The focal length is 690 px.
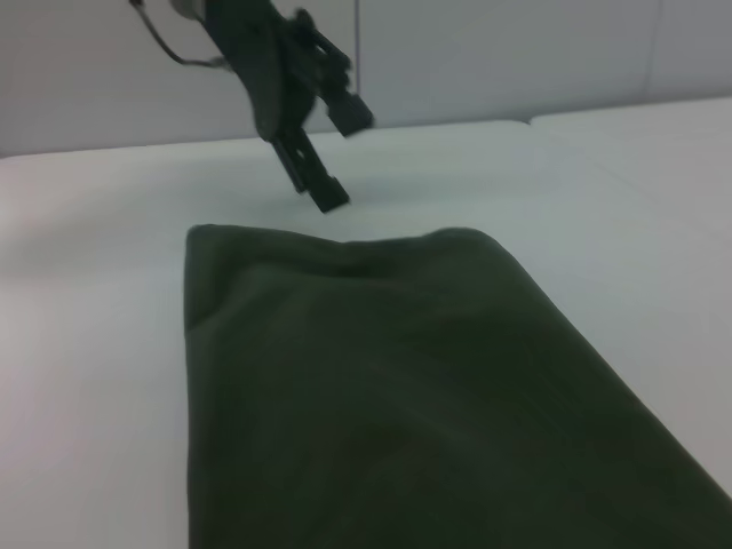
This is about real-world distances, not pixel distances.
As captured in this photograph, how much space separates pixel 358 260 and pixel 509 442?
20.6 cm

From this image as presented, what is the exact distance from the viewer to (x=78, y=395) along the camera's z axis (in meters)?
0.402

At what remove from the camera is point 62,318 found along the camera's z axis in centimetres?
47.6

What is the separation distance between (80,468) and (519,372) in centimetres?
24.3

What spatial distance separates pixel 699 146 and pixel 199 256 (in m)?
0.593

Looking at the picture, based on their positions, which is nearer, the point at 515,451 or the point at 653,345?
the point at 515,451

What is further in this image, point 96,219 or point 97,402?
point 96,219

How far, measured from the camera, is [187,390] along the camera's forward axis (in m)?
0.408

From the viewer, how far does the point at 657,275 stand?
529 mm

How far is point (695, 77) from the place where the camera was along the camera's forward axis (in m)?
0.980

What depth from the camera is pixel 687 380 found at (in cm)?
41.1

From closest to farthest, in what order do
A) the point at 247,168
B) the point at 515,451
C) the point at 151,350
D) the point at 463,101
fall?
the point at 515,451 → the point at 151,350 → the point at 247,168 → the point at 463,101

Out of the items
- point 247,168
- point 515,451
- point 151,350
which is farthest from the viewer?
point 247,168

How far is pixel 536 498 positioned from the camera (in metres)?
0.324

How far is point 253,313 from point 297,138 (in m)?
0.194

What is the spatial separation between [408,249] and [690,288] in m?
0.208

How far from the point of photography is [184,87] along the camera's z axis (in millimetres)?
793

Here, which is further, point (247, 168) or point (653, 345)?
point (247, 168)

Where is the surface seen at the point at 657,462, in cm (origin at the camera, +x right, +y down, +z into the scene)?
(14.0, 9.2, 34.6)

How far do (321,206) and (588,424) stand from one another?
32.8 centimetres

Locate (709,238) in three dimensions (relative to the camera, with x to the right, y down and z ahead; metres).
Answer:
(0.282, -0.032, 0.585)

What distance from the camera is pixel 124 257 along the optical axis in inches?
21.90

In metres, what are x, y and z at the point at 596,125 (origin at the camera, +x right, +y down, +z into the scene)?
(0.282, -0.191, 0.881)
